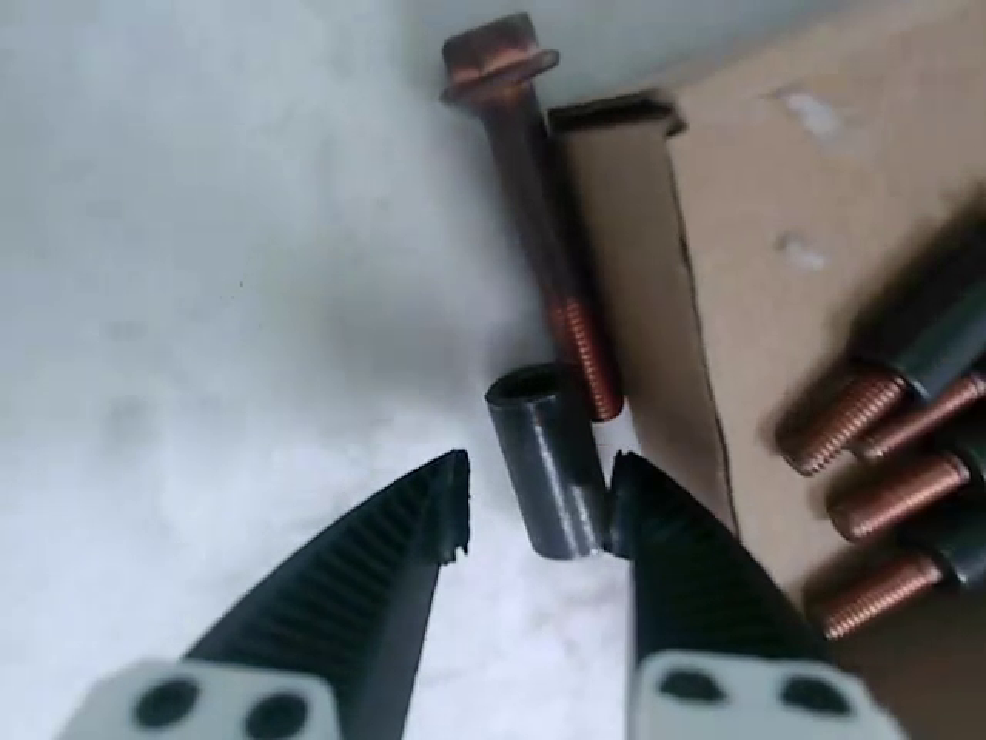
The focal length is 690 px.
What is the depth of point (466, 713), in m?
0.154
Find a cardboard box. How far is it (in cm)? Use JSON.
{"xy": [801, 187], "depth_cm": 14.1}
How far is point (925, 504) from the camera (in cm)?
16.1
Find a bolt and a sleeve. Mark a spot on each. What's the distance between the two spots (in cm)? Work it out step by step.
Bolt: at (530, 202), depth ≈ 12.1 cm
Sleeve: at (553, 464), depth ≈ 12.7 cm
Offset across the image ≈ 4.7 cm
Depth offset = 12.7 - 12.1 = 0.6 cm
Straight-line distance = √(offset across the image² + depth offset²) = √(4.7² + 0.6²) = 4.7 cm
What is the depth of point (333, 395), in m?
0.129
